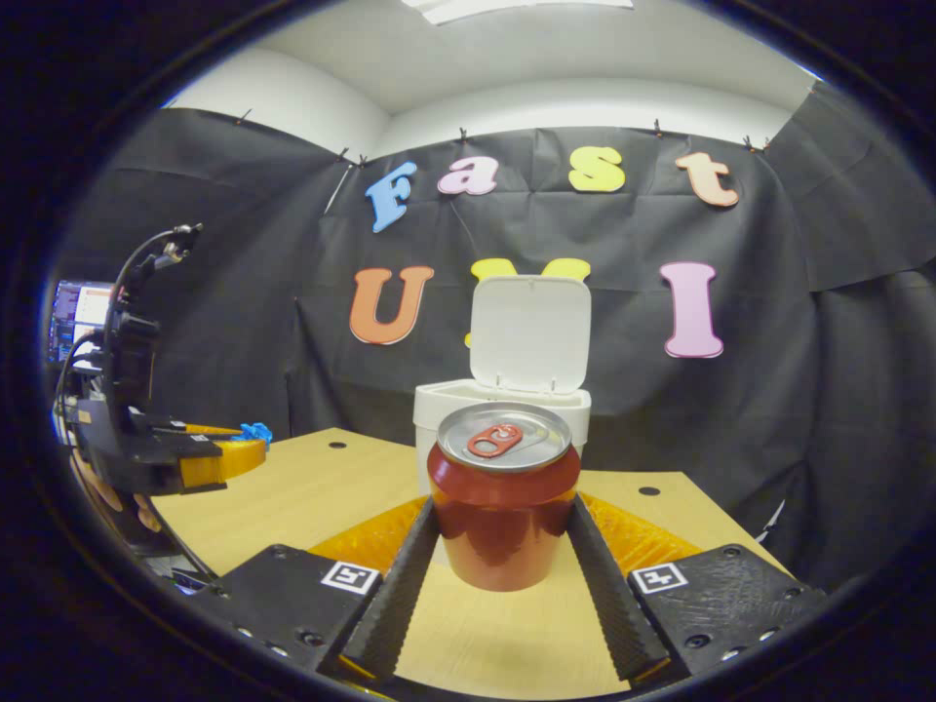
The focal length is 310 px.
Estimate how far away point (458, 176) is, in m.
0.969
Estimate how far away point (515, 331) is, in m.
0.505
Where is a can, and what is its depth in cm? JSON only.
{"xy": [502, 459], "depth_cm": 10.6}
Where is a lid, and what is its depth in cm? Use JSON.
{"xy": [528, 308], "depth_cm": 49.2}
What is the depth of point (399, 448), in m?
0.828
